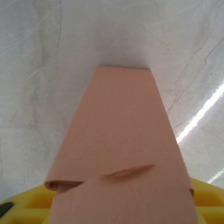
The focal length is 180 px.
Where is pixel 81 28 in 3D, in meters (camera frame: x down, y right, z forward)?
(-0.057, -0.021, 0.126)

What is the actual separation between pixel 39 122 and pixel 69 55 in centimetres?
7.2

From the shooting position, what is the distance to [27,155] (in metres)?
0.197

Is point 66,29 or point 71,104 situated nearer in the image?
point 66,29

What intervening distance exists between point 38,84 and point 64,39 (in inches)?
1.73

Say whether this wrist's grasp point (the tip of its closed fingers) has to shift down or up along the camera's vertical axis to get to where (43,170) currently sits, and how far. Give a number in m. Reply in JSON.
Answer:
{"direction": "down", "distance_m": 0.029}

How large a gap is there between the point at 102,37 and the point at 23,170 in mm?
172

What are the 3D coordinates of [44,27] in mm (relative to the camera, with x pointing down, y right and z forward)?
(-59, -47, 129)

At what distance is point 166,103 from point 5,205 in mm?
120

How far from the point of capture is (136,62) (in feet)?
0.432

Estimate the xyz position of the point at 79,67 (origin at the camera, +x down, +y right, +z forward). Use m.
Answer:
(-0.034, -0.024, 0.140)

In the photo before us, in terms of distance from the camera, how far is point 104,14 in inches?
4.70

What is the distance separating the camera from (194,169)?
0.176m

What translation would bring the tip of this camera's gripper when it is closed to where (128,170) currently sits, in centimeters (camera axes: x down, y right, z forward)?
(-1.7, -0.1, -3.5)

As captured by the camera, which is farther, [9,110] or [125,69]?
[9,110]

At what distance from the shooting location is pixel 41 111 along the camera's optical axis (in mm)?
166

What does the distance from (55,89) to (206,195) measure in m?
0.129

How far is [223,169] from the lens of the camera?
171 millimetres

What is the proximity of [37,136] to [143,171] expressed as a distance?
149 mm

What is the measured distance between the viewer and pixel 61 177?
5.6cm

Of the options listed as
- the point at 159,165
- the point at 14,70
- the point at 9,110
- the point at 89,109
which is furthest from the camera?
the point at 9,110

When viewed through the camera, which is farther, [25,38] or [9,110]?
[9,110]

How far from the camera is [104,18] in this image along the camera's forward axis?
0.120 m

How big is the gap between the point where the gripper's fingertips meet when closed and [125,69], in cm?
7.6

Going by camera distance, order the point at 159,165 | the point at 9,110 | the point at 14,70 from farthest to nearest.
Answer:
the point at 9,110 → the point at 14,70 → the point at 159,165

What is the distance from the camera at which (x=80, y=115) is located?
0.267ft

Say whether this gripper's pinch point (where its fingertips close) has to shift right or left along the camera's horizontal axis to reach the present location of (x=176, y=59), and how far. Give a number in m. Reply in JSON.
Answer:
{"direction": "right", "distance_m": 0.039}
